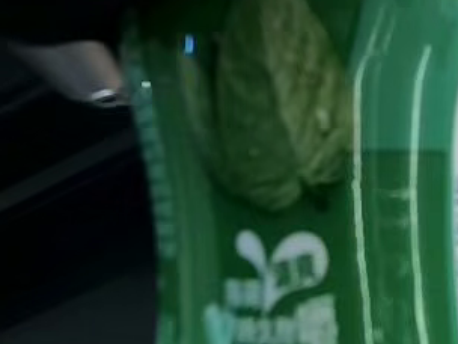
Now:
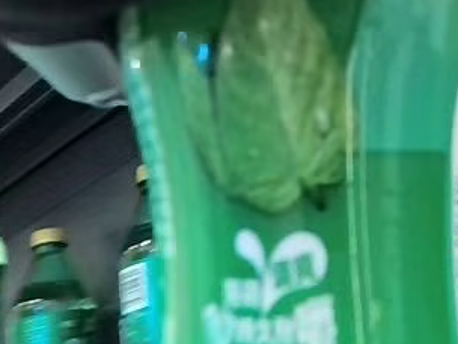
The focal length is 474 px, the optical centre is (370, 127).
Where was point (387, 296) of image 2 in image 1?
moved
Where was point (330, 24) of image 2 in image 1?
moved
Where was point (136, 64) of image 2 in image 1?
on the gripper
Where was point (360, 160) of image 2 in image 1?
moved
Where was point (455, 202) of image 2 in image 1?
on the gripper
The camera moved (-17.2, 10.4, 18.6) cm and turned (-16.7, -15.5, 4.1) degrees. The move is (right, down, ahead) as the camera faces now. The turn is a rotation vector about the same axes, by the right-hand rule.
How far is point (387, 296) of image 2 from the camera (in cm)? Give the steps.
In image 1: it moved, so can't triangulate
Estimated depth: about 5.2 cm
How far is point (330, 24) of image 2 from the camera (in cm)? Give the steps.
In image 1: it moved, so can't triangulate
Estimated depth: about 5.4 cm
